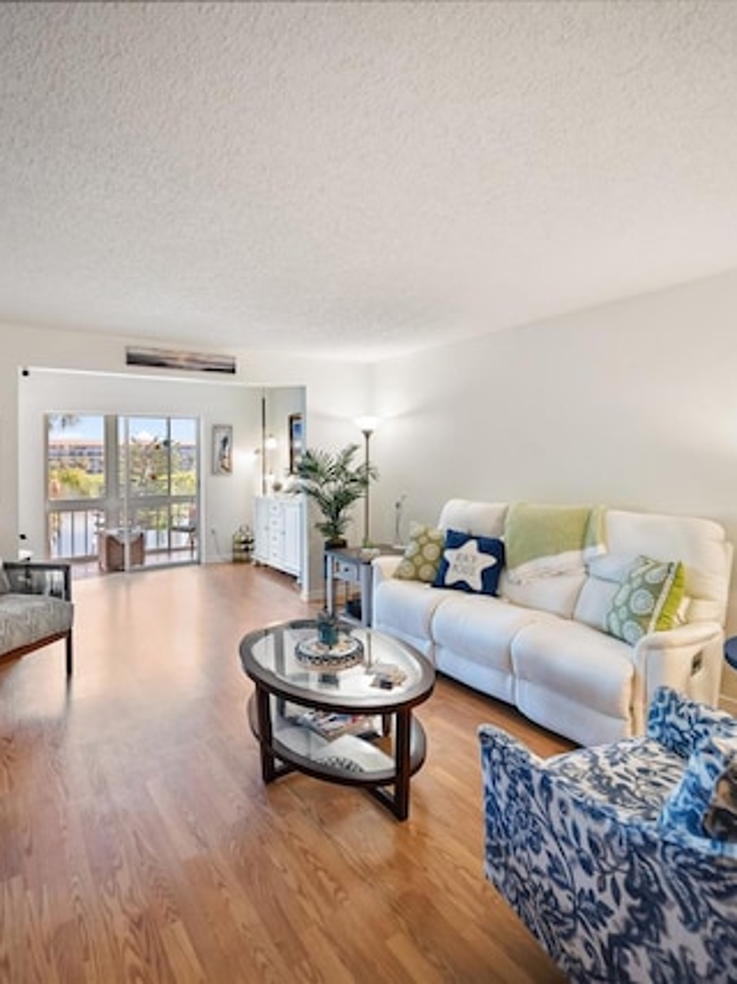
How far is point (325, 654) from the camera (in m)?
2.430
